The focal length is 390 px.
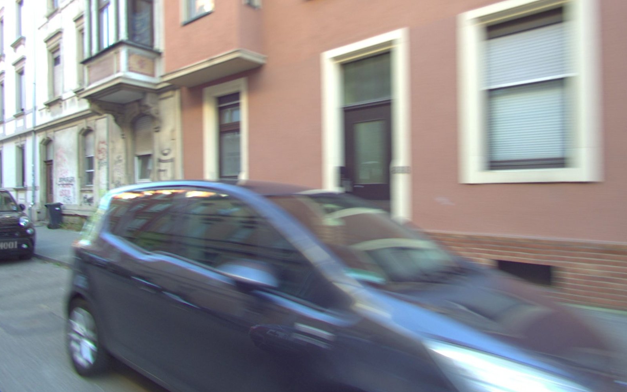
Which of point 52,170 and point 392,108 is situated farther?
point 52,170

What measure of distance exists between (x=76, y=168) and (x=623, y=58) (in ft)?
48.4

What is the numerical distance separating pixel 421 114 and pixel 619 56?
7.28 feet

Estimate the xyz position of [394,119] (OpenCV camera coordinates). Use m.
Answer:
(1.27, -1.18, 6.29)

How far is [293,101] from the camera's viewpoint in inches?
284

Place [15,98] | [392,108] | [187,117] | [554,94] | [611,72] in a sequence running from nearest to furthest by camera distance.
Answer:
[611,72] → [554,94] → [392,108] → [187,117] → [15,98]

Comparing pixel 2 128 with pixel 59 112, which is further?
pixel 2 128

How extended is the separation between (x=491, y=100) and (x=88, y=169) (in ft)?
42.9

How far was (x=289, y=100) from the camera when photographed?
7.33m

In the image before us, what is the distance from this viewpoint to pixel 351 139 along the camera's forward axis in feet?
22.1

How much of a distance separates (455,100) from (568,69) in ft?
4.20

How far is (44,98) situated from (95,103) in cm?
722

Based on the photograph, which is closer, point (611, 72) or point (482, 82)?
point (611, 72)

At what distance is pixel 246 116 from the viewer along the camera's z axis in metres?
7.99

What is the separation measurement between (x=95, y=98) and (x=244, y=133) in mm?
5062

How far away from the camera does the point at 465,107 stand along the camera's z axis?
535 cm

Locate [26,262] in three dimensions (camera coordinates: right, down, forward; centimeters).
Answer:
(-643, 145, 847)

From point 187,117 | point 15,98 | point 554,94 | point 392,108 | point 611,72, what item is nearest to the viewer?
point 611,72

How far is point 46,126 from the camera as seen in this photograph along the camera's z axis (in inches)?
577

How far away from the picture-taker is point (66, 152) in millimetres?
13926

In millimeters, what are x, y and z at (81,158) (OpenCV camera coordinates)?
(-8104, -1264, 13245)

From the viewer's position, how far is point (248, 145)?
26.0ft

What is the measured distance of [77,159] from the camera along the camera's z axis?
13.3 metres
